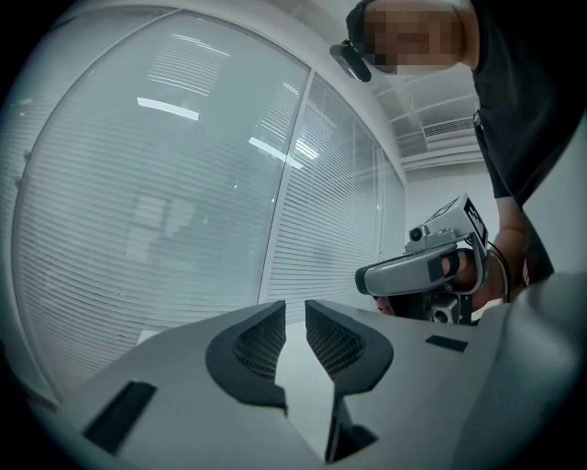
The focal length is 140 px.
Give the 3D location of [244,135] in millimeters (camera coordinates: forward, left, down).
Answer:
(447, 192, -380)

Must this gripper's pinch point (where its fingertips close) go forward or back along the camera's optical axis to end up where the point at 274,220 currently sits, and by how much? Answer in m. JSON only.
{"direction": "forward", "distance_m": 0.410}

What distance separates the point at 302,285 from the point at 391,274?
0.567m

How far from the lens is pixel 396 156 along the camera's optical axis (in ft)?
5.384

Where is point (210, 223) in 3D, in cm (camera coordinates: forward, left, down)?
(40.2, 26.9, -3.6)

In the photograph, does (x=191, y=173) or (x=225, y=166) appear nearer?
(x=191, y=173)

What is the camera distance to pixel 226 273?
0.432 meters

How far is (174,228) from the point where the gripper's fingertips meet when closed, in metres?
0.435

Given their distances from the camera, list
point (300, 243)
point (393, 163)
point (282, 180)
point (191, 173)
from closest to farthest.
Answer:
point (191, 173)
point (282, 180)
point (300, 243)
point (393, 163)

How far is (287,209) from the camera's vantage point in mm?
572

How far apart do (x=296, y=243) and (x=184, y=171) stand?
0.497 meters

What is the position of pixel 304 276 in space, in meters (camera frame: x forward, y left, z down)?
(0.630, -0.048, 0.197)

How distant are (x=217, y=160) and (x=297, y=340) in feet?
2.321

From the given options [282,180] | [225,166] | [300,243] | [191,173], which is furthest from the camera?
[300,243]

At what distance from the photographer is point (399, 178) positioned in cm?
166.0

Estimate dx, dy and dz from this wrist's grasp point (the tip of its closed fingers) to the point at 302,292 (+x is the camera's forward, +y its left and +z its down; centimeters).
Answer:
(51.1, -2.7, 21.8)

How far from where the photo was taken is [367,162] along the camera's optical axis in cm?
104.4

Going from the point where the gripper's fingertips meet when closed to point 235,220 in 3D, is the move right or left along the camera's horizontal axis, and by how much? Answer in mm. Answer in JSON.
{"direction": "left", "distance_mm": 211}

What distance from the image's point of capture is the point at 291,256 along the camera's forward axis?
1.921 ft

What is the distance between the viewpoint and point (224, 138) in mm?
405

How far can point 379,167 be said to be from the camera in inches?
47.42

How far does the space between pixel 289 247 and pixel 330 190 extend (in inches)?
16.00

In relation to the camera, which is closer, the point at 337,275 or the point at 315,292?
the point at 315,292

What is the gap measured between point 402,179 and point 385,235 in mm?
1265

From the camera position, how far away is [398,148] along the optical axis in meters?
1.783

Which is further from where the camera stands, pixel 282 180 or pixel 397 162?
pixel 397 162

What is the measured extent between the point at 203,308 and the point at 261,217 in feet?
1.259
